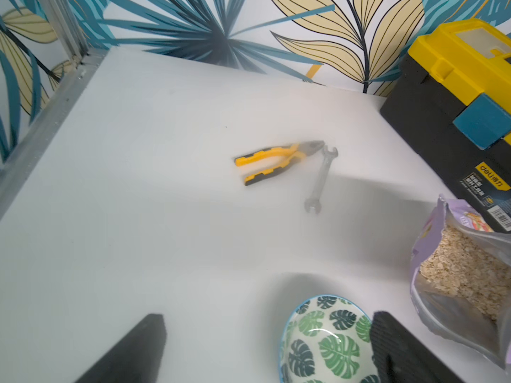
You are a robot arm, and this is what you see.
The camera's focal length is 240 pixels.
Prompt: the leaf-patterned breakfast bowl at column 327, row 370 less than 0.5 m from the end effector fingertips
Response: yes

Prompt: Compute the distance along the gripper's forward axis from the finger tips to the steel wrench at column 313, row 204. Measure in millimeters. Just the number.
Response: 279

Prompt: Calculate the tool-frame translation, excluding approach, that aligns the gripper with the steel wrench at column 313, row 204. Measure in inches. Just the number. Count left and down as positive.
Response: [-3.0, 4.6]

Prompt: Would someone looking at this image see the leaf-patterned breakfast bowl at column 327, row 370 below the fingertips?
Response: yes

